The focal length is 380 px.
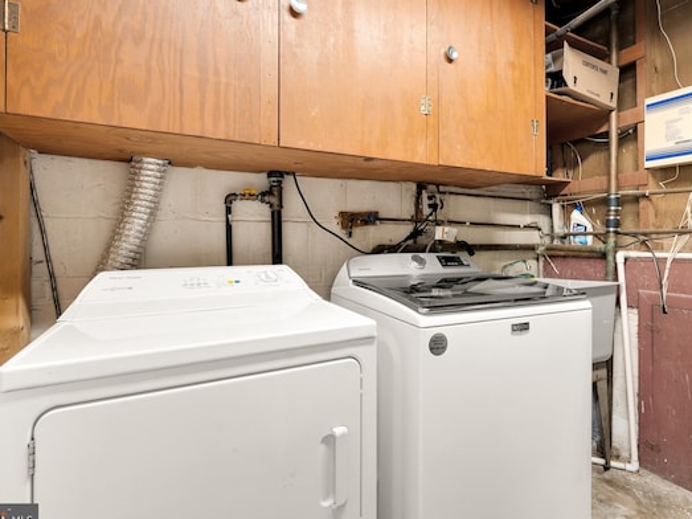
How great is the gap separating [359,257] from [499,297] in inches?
25.7

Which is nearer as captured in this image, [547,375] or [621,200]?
[547,375]

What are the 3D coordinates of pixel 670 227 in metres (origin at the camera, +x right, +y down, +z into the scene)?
(1.79, -0.18, 1.95)

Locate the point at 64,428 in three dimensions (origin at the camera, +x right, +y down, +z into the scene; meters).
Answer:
(-0.53, 0.32, 0.76)

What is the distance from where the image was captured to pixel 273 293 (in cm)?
136

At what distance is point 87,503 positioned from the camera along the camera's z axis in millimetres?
783

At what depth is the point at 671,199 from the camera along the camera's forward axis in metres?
1.96

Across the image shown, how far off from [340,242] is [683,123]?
6.14ft

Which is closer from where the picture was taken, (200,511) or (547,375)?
(200,511)

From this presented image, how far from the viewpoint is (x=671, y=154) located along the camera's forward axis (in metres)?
1.86

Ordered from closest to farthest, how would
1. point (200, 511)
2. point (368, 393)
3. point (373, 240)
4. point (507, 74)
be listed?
point (200, 511), point (368, 393), point (507, 74), point (373, 240)

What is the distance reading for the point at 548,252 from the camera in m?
2.45

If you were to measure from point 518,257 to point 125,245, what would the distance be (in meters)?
2.22

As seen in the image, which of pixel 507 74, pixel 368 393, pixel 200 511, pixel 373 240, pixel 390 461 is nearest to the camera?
pixel 200 511

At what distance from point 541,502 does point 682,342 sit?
3.88 feet

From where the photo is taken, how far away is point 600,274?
2.18 metres

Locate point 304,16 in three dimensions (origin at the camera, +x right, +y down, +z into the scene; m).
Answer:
(-0.13, -0.81, 1.25)

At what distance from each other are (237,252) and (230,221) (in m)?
0.14

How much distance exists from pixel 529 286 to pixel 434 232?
0.68 meters

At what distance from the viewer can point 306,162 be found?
151 cm

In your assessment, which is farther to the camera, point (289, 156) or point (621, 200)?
point (621, 200)

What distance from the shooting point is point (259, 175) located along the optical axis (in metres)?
1.76

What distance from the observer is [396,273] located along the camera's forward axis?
1.74 metres
